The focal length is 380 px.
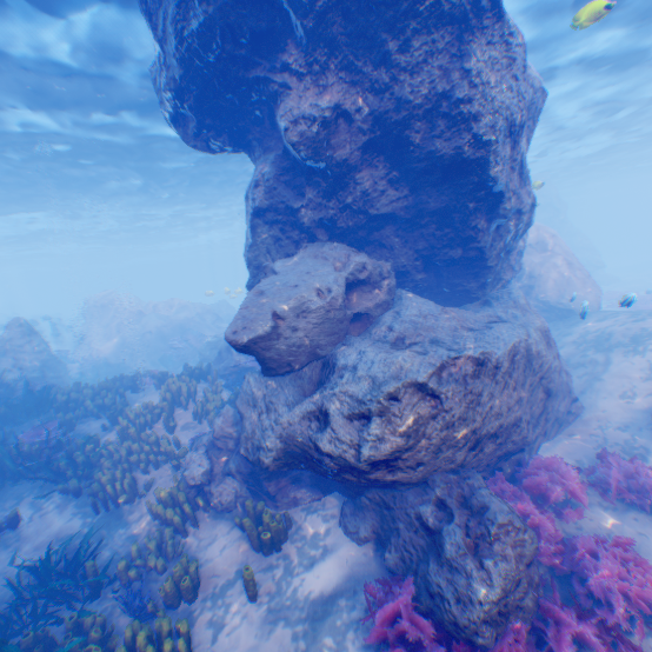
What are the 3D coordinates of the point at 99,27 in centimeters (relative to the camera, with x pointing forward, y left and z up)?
(1061, 654, 865)

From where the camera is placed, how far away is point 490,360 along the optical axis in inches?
250

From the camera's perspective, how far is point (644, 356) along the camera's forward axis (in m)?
10.6

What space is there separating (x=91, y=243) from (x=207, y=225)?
52.4 feet

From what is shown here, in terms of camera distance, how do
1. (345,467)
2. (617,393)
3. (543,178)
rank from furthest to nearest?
1. (543,178)
2. (617,393)
3. (345,467)

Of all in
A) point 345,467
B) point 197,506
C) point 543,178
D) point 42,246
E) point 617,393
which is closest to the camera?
point 345,467

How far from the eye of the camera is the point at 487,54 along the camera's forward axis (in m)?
6.46

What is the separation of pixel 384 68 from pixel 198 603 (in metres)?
9.68

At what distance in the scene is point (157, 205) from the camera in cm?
3331

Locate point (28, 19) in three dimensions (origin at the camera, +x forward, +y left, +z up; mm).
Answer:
(9990, 8057, 8347)

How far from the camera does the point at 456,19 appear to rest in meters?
6.17

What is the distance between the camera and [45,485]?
8428 millimetres

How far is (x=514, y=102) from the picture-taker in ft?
22.1

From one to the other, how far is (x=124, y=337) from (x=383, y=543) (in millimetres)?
21395

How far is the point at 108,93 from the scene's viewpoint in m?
14.2

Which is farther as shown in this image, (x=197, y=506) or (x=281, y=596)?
(x=197, y=506)

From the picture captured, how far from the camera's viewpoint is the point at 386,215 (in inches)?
331

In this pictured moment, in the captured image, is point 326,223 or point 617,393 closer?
point 326,223

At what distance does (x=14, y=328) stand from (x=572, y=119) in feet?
114

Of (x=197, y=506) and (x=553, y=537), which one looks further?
(x=197, y=506)

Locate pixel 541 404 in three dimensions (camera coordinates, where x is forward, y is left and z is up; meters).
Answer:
(7.83, -4.50, -1.61)

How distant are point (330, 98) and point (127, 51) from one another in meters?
9.29

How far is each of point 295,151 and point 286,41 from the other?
1.97 metres
